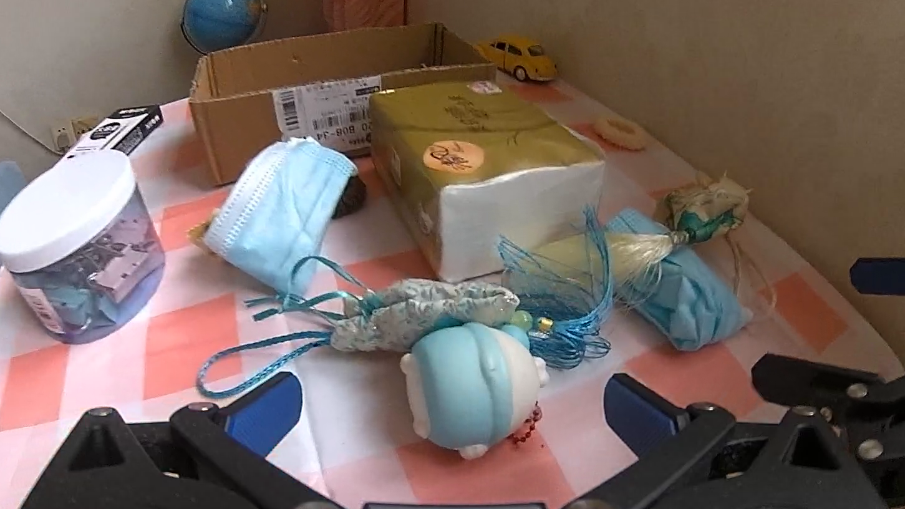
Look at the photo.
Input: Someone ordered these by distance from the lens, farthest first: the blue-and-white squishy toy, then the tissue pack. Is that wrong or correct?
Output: wrong
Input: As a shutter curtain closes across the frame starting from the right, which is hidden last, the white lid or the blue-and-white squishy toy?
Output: the white lid
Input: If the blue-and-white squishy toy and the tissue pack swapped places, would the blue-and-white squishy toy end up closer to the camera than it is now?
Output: no
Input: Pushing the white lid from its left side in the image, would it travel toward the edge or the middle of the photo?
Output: the middle
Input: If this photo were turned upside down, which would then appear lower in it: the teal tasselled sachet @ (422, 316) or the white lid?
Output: the white lid
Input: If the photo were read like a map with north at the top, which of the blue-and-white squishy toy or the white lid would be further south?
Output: the blue-and-white squishy toy
